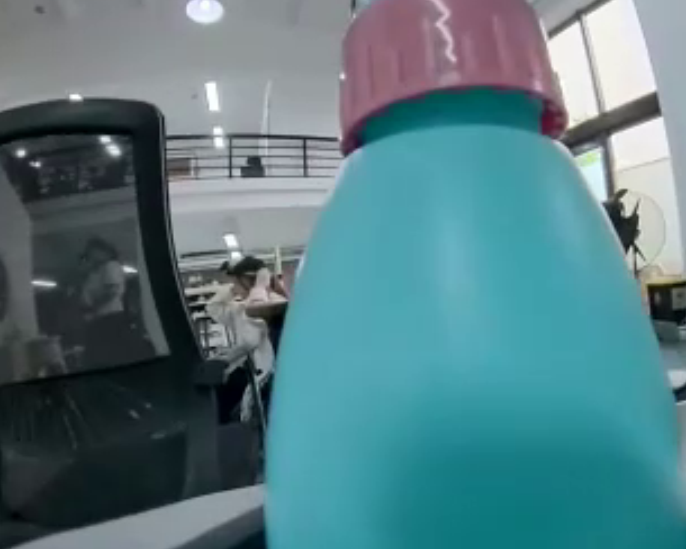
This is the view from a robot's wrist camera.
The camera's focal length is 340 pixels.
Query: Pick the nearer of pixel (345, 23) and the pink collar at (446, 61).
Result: pink collar at (446, 61)
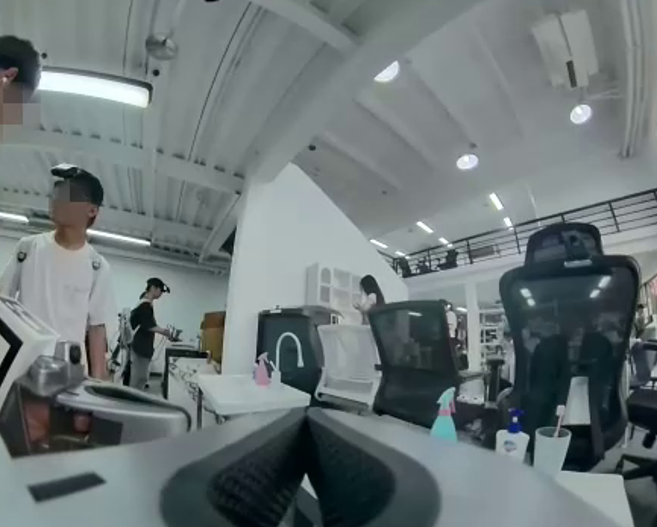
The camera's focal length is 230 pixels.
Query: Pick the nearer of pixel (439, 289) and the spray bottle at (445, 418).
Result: spray bottle at (445, 418)
